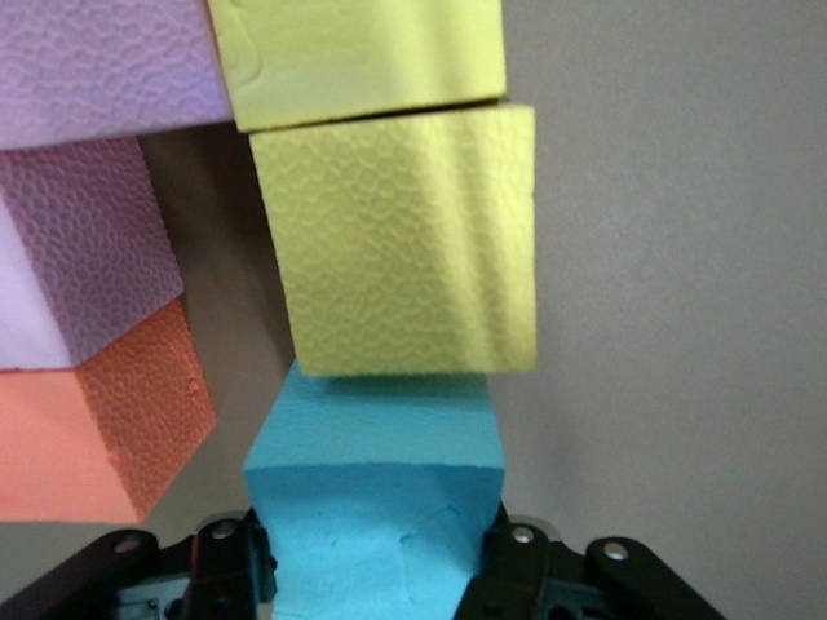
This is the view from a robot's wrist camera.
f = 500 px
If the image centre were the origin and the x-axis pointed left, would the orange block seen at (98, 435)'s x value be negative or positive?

positive

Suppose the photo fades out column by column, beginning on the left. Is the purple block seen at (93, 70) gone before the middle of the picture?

yes

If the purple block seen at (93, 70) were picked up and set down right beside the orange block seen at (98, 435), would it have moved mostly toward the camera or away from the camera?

away from the camera

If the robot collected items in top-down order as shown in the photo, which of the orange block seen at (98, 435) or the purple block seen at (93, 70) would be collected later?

the orange block

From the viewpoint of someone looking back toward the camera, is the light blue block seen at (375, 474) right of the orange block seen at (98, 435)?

no

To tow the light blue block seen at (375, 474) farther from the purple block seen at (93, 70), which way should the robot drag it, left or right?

right

